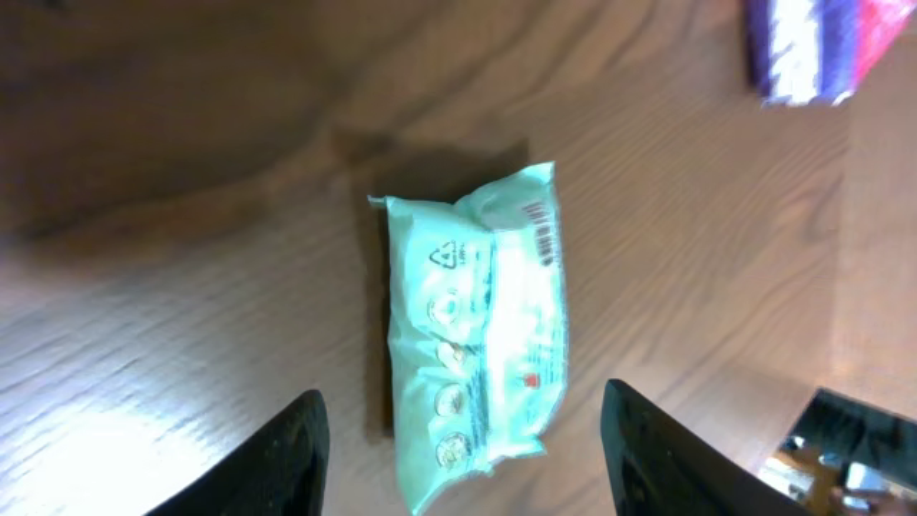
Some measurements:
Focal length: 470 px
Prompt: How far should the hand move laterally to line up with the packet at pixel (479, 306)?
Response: 8 mm to the right.

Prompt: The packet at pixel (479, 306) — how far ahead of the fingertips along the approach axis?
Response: Approximately 63 mm.

